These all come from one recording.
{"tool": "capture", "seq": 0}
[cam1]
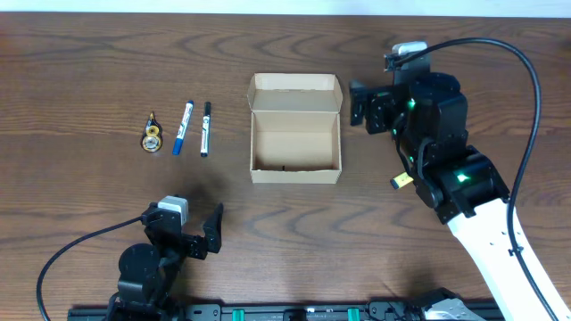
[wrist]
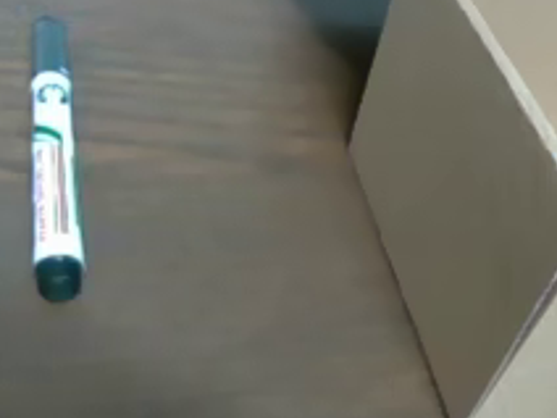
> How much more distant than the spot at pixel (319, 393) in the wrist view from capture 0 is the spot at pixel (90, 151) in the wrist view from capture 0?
58mm
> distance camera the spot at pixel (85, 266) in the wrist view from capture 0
286mm
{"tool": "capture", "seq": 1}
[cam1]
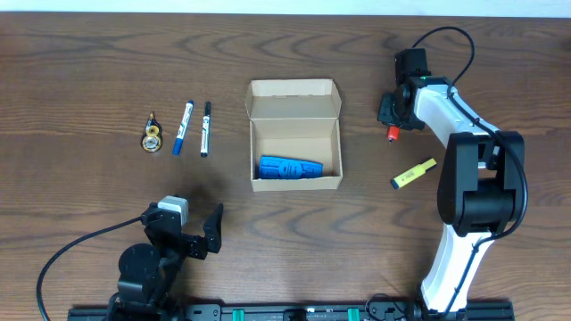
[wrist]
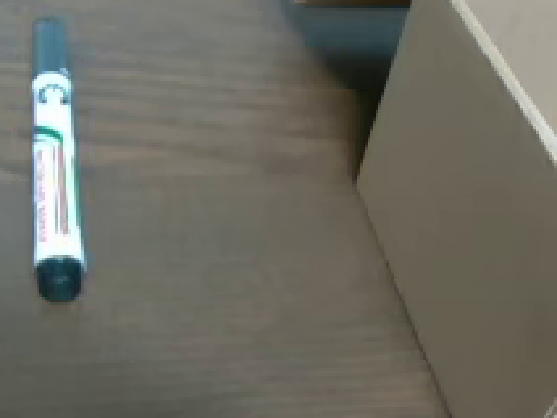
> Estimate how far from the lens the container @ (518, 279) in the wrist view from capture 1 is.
231mm
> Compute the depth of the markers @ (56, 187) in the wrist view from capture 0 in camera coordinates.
286mm
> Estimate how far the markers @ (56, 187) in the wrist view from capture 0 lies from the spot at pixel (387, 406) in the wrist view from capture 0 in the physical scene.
129mm
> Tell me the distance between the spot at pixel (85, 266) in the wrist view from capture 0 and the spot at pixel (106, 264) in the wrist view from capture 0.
7mm
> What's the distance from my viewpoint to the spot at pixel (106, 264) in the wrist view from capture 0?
289mm
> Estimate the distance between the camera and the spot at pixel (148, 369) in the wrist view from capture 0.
262mm
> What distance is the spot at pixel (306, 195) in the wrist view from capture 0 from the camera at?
327mm
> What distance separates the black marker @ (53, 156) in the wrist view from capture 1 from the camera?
296mm
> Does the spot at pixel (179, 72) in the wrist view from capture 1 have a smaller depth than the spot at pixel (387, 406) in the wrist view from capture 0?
no
